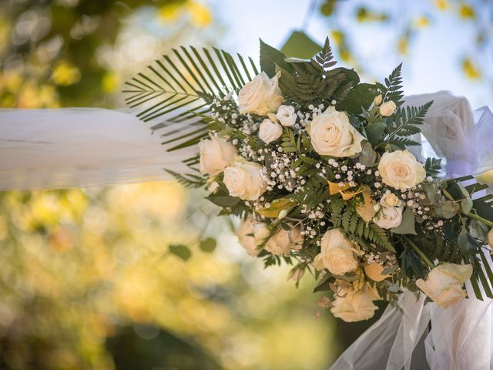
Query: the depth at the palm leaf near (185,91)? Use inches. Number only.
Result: 43.0
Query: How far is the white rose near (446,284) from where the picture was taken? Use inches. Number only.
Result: 34.7
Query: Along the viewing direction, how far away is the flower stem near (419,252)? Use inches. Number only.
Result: 36.4
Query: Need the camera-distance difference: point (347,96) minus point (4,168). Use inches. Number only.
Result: -7.7
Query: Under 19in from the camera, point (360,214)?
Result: No
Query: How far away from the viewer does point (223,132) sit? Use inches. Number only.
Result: 38.8
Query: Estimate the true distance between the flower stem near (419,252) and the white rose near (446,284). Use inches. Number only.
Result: 2.3
